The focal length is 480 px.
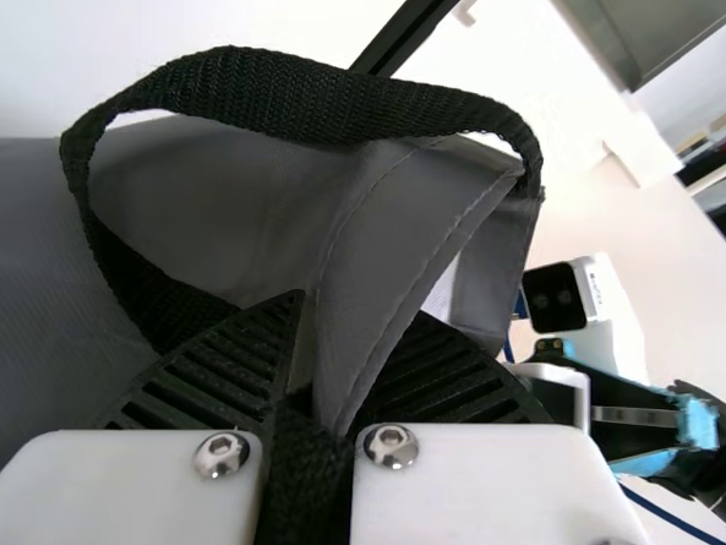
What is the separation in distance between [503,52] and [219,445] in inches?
21.90

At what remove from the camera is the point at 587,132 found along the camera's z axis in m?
0.638

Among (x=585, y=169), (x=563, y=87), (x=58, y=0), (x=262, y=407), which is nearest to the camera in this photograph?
(x=262, y=407)

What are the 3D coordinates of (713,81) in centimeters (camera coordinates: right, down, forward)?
(75.9, -41.4, 100.9)

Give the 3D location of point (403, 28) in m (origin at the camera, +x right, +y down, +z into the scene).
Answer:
(0.032, -0.191, 0.369)

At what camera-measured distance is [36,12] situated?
438 millimetres

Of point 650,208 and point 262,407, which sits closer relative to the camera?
point 262,407

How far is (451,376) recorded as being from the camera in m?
0.095

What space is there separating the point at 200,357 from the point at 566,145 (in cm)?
66.3

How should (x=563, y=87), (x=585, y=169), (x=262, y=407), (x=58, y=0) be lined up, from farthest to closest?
1. (x=585, y=169)
2. (x=563, y=87)
3. (x=58, y=0)
4. (x=262, y=407)

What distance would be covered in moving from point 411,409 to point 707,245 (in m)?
0.732

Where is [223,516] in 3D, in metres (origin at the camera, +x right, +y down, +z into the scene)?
(-0.019, 0.032, 0.064)

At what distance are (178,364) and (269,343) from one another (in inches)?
0.73

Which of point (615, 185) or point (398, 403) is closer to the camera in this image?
point (398, 403)

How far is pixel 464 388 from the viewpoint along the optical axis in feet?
0.302

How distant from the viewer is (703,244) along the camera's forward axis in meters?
0.653

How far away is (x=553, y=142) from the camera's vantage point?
636 millimetres

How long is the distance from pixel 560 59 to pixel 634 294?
0.369m

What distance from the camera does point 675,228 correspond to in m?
0.677

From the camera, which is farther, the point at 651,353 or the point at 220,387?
the point at 651,353

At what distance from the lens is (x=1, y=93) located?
1.564 feet

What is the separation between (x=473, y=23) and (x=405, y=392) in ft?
1.238

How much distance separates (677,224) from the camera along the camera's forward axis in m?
0.676
